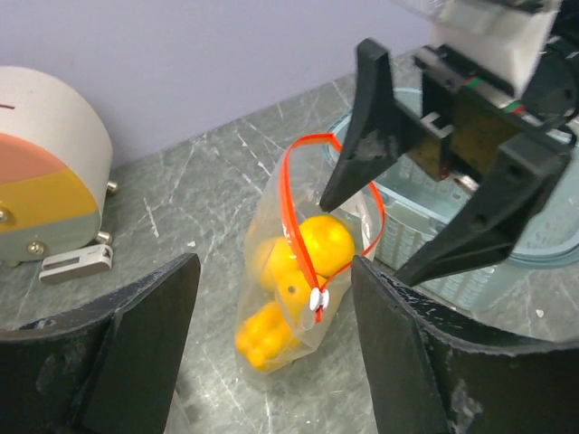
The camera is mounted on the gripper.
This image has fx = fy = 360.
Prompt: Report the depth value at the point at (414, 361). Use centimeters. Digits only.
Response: 7.2

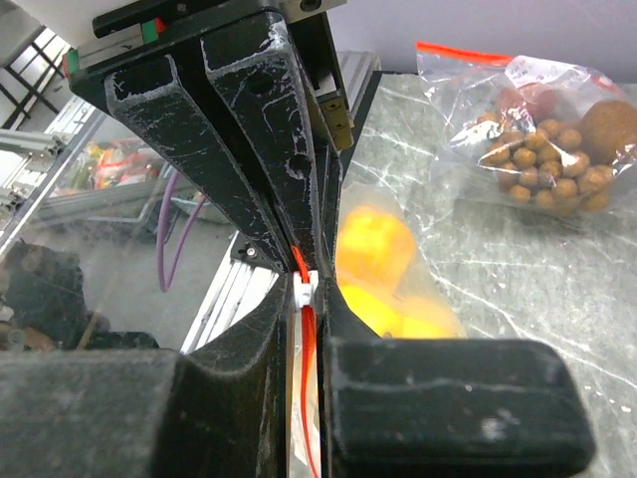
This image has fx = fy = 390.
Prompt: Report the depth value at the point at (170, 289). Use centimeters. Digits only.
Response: 50.8

